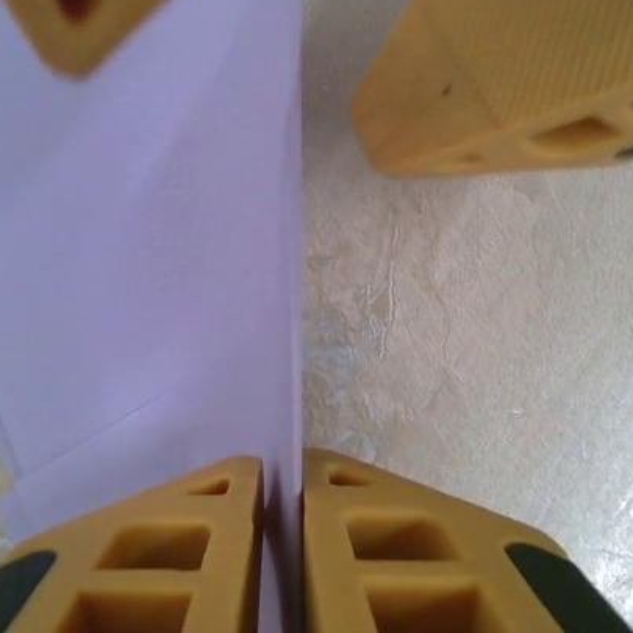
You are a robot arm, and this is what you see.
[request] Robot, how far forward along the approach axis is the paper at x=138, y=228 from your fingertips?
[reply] 5.0 cm.
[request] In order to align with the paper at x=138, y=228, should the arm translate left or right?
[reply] Left.
